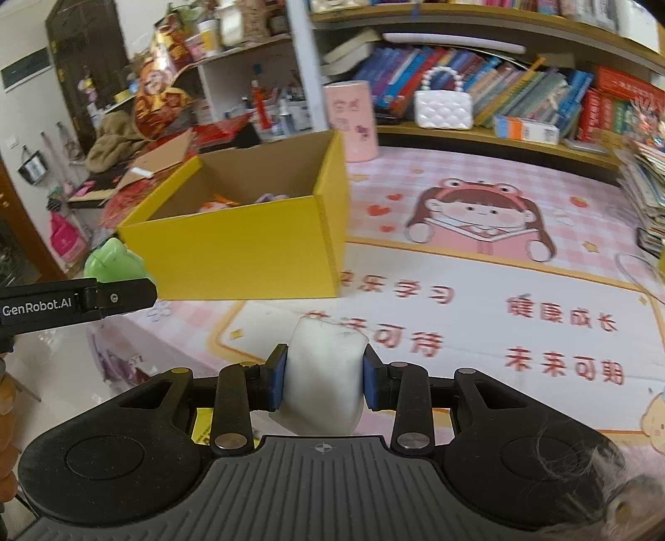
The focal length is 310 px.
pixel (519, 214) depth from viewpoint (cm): 37.8
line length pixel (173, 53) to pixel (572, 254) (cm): 112.6
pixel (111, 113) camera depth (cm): 100.6
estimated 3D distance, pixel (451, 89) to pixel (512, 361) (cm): 58.6
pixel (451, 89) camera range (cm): 54.2
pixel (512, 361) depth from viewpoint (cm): 22.3
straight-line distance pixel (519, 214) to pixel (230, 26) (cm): 69.7
